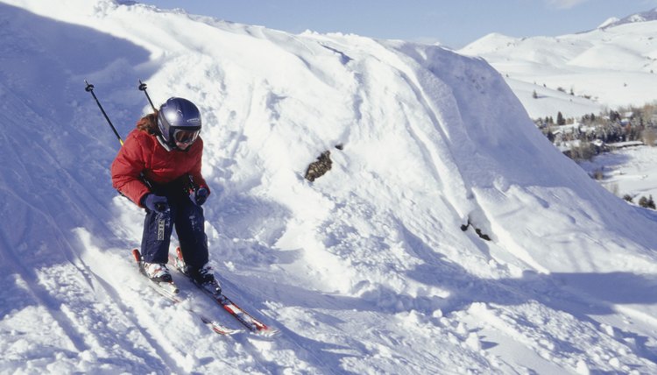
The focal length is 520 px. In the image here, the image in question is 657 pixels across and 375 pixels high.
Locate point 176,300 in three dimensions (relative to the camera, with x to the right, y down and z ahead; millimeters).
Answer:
(-1405, 1049, 4828)

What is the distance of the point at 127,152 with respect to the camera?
492cm

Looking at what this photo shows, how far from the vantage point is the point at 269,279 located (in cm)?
626

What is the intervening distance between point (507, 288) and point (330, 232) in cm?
248

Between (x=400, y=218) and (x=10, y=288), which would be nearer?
(x=10, y=288)

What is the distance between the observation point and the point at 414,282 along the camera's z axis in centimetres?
664

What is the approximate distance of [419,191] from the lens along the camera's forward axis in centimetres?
846

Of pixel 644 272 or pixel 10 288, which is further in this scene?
pixel 644 272

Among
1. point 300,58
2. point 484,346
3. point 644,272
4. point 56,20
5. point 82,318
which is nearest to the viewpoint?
point 82,318

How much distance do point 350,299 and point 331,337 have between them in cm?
122

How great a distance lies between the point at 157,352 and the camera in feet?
13.4

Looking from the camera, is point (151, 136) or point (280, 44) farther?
point (280, 44)

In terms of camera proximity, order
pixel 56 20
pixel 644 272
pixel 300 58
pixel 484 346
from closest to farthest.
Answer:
pixel 484 346 → pixel 644 272 → pixel 300 58 → pixel 56 20

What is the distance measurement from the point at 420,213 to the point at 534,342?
2.89 m

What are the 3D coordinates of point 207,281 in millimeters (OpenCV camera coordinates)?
(-1211, 940, 5215)

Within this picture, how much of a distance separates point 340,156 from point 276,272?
9.62ft

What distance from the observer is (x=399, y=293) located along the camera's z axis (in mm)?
6375

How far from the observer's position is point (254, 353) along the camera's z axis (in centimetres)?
436

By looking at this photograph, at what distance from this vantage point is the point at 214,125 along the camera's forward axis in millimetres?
9430

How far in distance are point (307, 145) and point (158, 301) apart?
4671 mm

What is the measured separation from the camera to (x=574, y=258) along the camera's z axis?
26.0 feet

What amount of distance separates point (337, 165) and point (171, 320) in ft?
15.2

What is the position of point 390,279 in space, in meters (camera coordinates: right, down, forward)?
(0.78, 1.17, 6.61)
